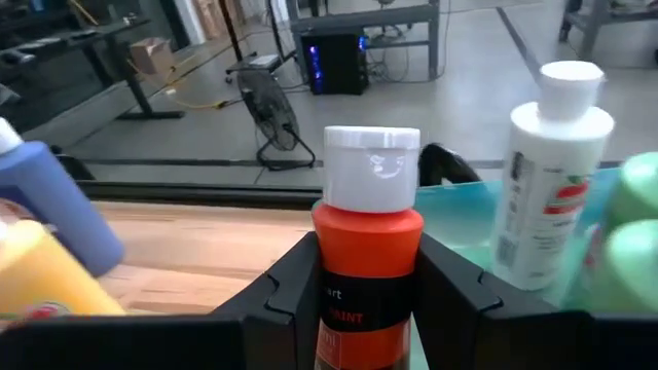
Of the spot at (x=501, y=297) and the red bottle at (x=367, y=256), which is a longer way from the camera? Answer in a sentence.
It would be the red bottle at (x=367, y=256).
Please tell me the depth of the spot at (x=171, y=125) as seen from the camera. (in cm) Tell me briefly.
Somewhere near 284.5 cm.
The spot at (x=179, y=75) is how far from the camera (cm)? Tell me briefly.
Close to 396.3 cm.
